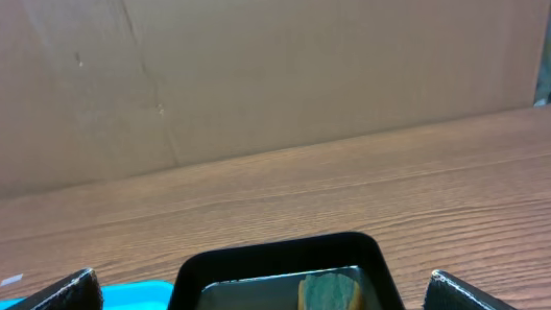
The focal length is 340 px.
Of the surface at (516, 224) and the surface at (63, 128), the more remote from the camera is the surface at (63, 128).
Going straight from the surface at (189, 156) to the surface at (63, 128) covers 233 mm.
The surface at (189, 156) appears at a camera distance of 642 mm.
The estimated distance from the surface at (152, 285) to the surface at (124, 136) is 358 mm.
Between the surface at (152, 285) and the surface at (377, 149), the one that comes first in depth is the surface at (152, 285).
